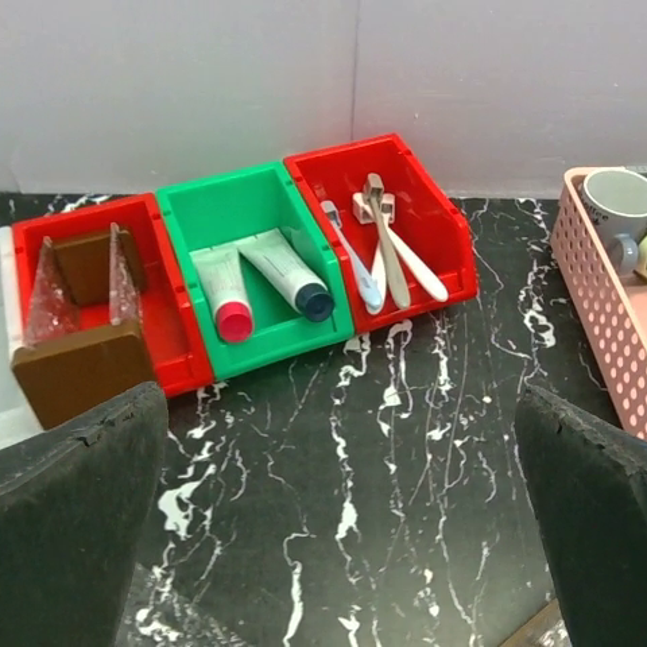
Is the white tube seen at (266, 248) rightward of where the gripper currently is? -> no
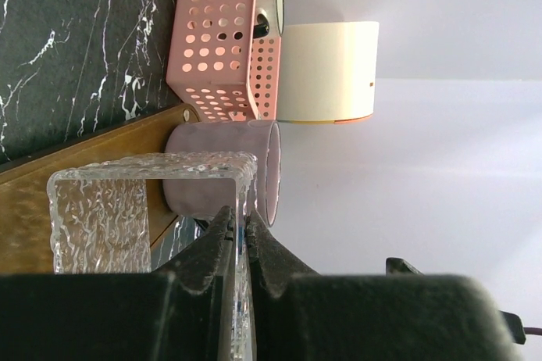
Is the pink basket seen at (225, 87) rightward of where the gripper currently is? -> no
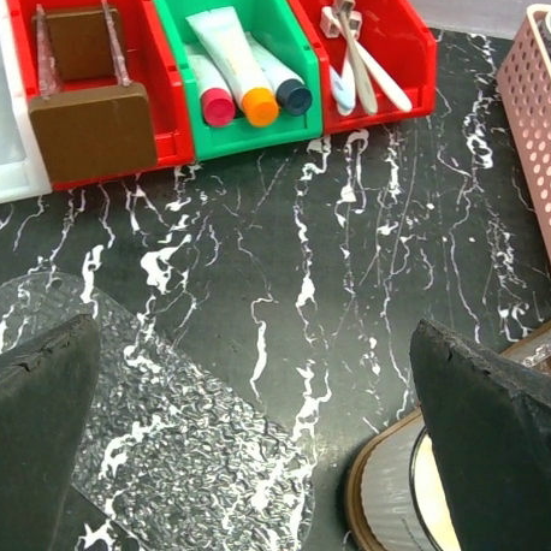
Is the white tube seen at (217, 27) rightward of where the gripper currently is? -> no
